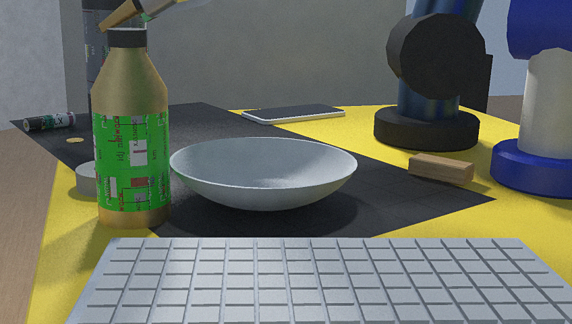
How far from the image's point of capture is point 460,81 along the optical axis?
2.349 ft

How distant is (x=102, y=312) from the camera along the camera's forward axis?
322 millimetres

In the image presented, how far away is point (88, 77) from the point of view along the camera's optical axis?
0.826 m

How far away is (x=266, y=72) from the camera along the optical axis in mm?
1183

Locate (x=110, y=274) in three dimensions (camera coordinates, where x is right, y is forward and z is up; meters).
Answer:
(-0.108, 0.366, -0.069)

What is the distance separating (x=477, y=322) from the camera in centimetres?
32.5

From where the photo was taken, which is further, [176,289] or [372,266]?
[372,266]

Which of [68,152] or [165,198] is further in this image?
[68,152]

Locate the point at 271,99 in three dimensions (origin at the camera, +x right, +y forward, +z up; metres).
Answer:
(-0.029, 1.202, 0.126)

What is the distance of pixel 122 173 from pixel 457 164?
33.9cm

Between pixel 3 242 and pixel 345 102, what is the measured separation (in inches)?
66.95

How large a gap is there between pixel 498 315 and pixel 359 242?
11.4cm

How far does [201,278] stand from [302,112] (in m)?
0.570

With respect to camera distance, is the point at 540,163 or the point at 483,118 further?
the point at 483,118

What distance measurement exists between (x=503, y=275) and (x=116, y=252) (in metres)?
0.251

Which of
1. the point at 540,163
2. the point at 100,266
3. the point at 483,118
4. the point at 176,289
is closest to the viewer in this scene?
the point at 176,289

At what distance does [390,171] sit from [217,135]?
250mm

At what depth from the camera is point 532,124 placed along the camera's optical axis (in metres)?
0.592

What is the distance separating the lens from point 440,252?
16.08 inches

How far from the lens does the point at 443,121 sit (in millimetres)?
739

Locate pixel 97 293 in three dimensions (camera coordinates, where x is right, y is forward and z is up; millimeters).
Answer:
(-108, 341, -75)

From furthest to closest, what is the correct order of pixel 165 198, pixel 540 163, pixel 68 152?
pixel 68 152 → pixel 540 163 → pixel 165 198

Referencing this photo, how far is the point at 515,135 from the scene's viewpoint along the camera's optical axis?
2.737ft
